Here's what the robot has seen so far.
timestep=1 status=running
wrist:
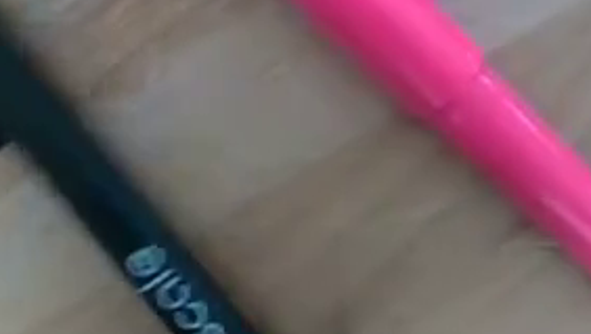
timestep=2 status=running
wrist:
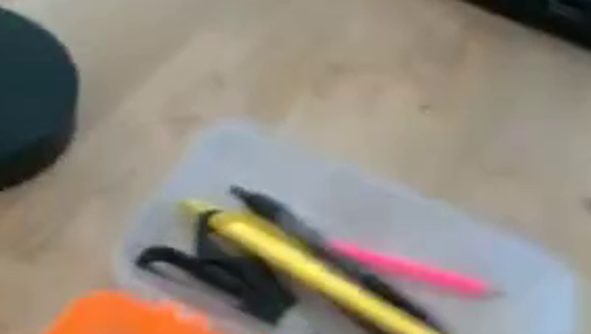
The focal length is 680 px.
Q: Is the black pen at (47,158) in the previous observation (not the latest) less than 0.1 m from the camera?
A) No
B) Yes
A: B
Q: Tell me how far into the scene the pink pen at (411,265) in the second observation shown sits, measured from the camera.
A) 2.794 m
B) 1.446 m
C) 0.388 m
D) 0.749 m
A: C
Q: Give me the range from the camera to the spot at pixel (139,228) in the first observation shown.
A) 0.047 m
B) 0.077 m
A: B
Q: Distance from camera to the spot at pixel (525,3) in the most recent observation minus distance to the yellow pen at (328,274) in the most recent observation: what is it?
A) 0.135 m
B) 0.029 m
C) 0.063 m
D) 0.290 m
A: D
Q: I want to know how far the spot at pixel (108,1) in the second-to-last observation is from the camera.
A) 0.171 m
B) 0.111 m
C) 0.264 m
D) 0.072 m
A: D
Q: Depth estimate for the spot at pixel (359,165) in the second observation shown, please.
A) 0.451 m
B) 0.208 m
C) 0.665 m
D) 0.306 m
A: A
